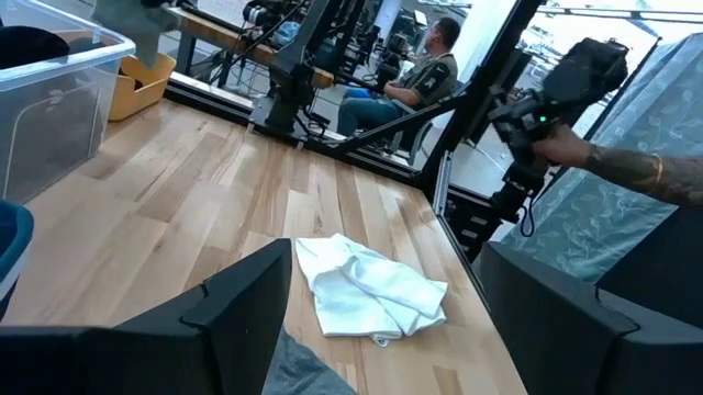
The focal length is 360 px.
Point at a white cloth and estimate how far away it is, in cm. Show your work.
Position in the image: (377, 300)
Endpoints: (308, 280), (439, 304)
Size in pixels = sqrt((439 - 308)^2 + (304 - 280)^2) = 133 px
Actual size ≈ 15.9 cm
Distance = focal length * actual size / size in pixels = 360 * 15.9 / 133 = 43.0 cm
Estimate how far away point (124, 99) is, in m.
0.53
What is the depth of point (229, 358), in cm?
6.6
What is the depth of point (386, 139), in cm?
80.2
